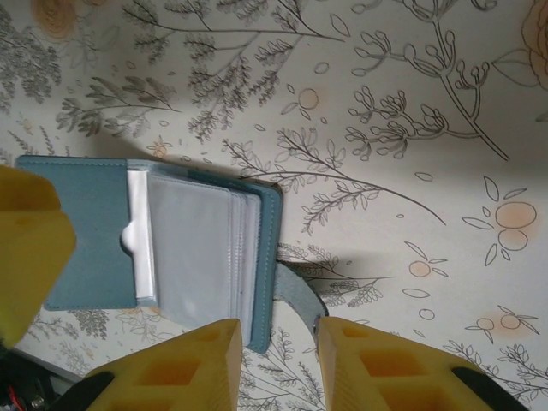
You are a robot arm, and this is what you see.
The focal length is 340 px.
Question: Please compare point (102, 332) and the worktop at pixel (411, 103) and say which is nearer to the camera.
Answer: the worktop at pixel (411, 103)

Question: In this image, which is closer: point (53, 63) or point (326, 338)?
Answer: point (326, 338)

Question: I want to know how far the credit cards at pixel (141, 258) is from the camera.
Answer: roughly 216mm

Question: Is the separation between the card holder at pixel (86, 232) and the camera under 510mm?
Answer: yes

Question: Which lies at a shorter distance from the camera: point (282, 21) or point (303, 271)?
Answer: point (282, 21)

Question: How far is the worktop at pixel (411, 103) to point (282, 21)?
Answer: roughly 65mm

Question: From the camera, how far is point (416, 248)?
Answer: roughly 145mm

